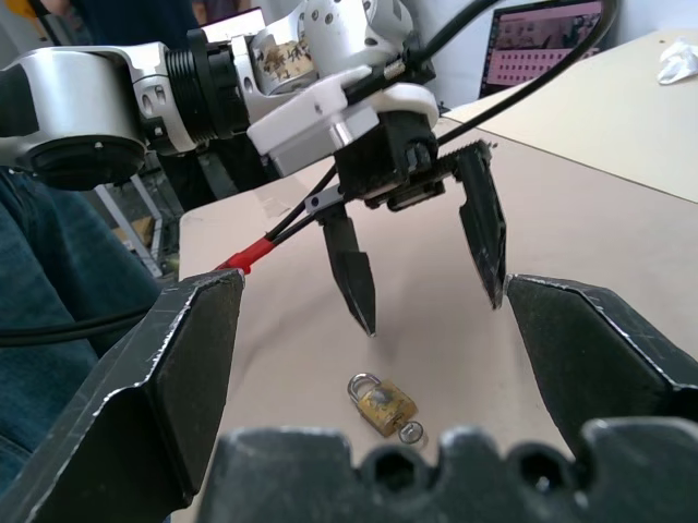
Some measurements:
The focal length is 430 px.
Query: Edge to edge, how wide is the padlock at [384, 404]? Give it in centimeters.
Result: 2.3
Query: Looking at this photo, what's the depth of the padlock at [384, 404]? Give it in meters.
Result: 0.216
